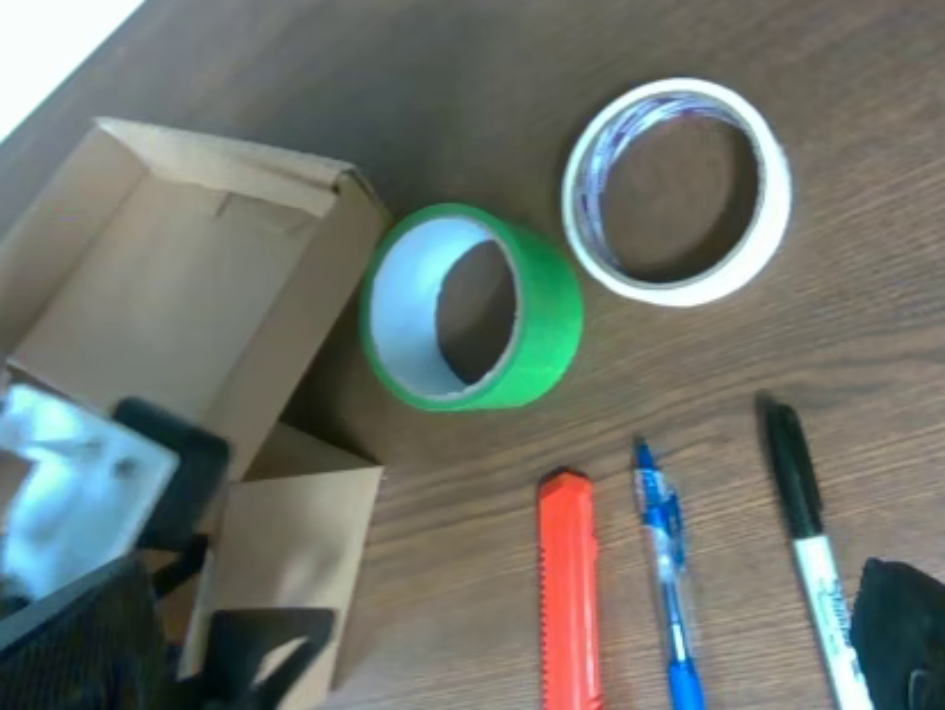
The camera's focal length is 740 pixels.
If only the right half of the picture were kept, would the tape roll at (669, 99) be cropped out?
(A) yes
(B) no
B
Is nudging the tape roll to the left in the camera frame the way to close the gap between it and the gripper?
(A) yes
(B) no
A
